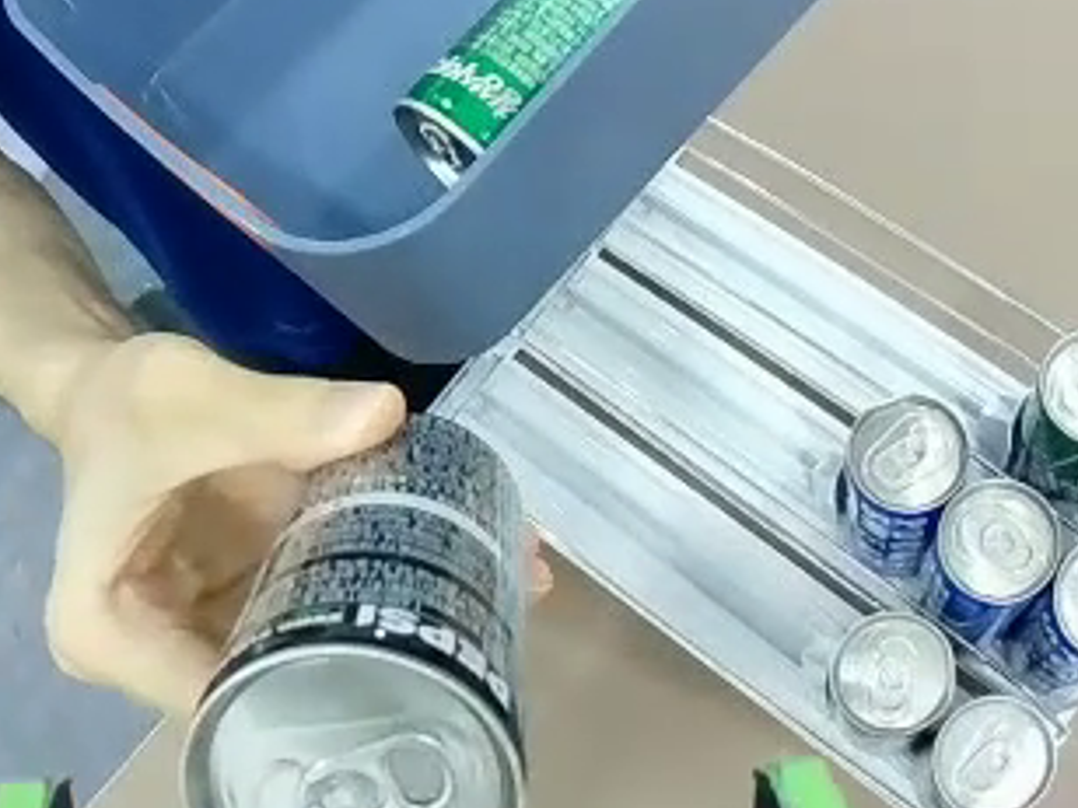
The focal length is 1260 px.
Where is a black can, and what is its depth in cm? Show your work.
Pixel: (362, 669)
Endpoints: (221, 667), (515, 675)
Size in the image = √((515 - 221)² + (675 - 667)²) = 294 px
Physical size ≈ 4.5 cm
Depth = focal length × physical size / size in the image = 1260 × 4.5 / 294 = 19.3 cm
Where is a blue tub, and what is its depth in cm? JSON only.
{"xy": [449, 236], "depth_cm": 32.7}
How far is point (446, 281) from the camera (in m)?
0.344
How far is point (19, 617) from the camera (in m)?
1.800
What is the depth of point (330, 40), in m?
0.461
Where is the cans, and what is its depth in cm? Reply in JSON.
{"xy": [992, 547], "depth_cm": 46.9}
